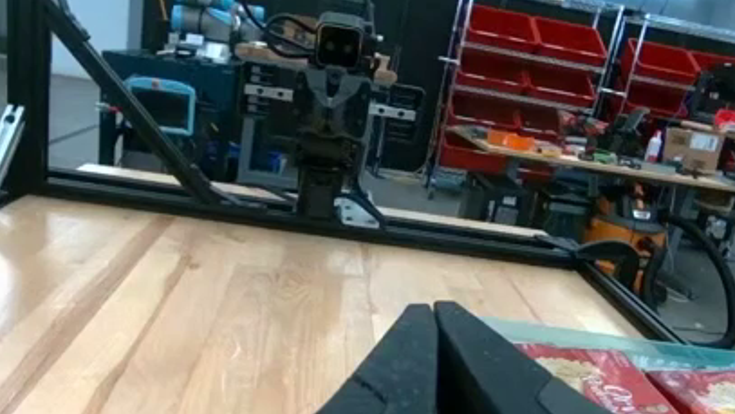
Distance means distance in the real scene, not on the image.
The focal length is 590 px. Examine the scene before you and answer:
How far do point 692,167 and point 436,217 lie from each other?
10.243 ft

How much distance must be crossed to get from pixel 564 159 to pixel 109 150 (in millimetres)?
2261

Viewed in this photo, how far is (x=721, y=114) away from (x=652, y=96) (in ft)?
1.413

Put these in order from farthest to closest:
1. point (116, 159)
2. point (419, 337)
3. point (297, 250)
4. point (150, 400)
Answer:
point (116, 159) > point (297, 250) > point (150, 400) > point (419, 337)

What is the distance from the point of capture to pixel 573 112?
367.3 cm

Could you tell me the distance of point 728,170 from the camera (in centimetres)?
354.4

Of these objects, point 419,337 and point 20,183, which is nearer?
point 419,337

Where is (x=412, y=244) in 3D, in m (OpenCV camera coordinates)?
(0.059, 0.050, 0.757)

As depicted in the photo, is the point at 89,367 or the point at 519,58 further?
the point at 519,58

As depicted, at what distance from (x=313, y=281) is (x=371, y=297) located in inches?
2.44

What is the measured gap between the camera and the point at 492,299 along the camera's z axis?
642 millimetres

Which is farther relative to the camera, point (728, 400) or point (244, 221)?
point (244, 221)

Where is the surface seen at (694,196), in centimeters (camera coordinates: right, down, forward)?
(193.7, -6.3, 342.3)

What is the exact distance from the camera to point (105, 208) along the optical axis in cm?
69.6

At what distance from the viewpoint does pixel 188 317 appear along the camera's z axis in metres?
0.486

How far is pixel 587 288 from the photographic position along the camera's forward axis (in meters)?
0.728

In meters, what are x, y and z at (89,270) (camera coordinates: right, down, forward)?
(-0.258, 0.059, 0.538)

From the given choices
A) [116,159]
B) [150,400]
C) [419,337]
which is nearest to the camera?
[419,337]

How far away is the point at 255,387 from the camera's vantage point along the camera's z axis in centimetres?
40.7

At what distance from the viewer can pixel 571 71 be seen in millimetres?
3796

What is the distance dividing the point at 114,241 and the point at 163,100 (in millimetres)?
2102

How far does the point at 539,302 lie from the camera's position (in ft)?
2.146

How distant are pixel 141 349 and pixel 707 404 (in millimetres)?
392
